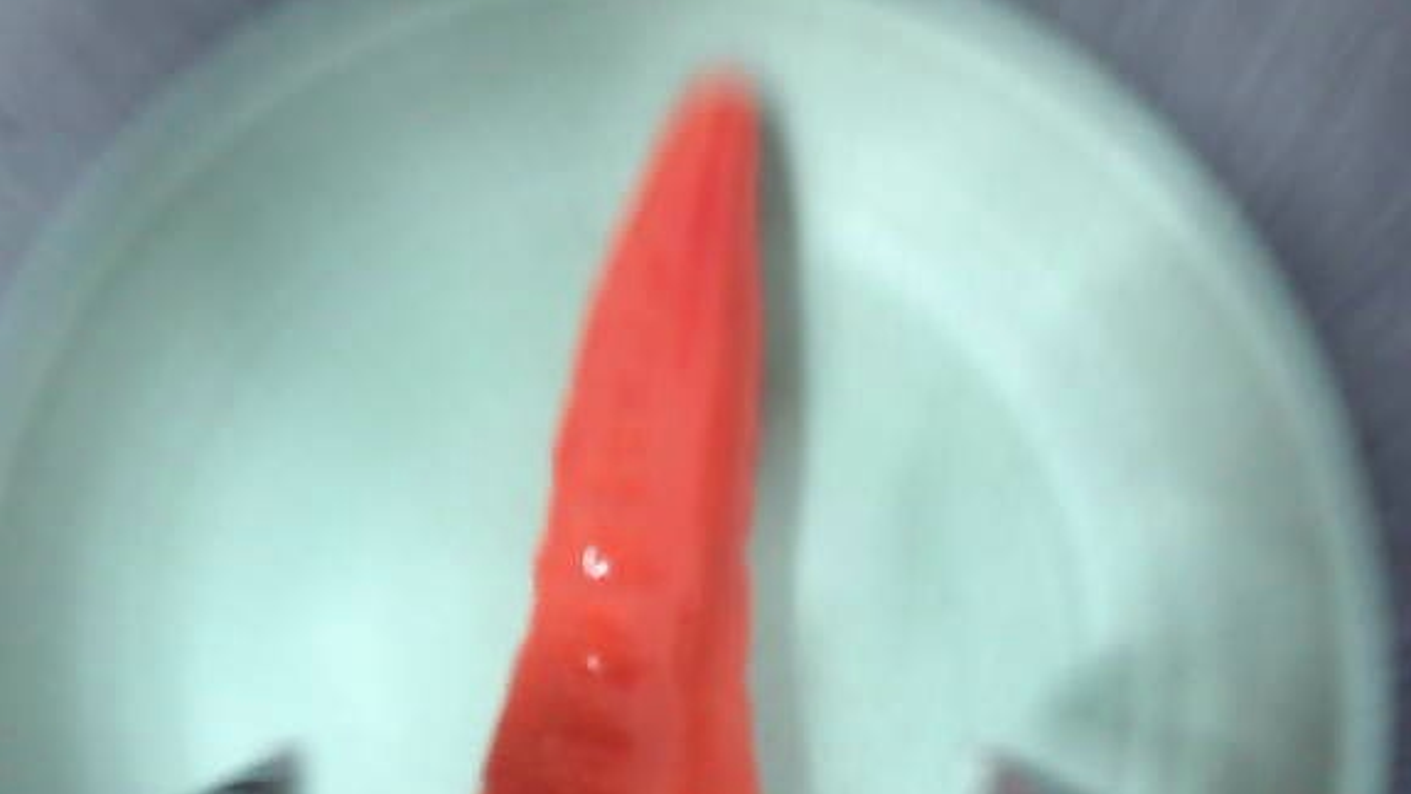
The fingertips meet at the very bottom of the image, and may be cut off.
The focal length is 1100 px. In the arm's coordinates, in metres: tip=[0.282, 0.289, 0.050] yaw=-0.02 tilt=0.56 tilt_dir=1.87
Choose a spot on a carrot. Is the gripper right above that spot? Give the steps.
Carrot: pixel (628, 667)
Going straight down, the gripper lands at: (645, 775)
Offset right in the image: about -0.002 m
Offset up in the image: about 0.013 m
Image right, in the arm's axes = (cos(yaw), sin(yaw)) = (cos(-0.02), sin(-0.02)) = (1.000, -0.020)
Image up, in the arm's axes = (-sin(yaw), cos(yaw)) = (0.020, 1.000)
Move = offset right * image right + offset up * image up = -0.002 * (1.000, -0.020) + 0.013 * (0.020, 1.000) = (-0.002, 0.013) m
Target = tip + move = (0.282, 0.289) + (-0.002, 0.013) = (0.280, 0.302) m
Length of the move = sqrt((-0.002)^2 + 0.013^2) = 0.013 m
Lined up (within 0.02 m)? 0.013 < 0.02, so yes
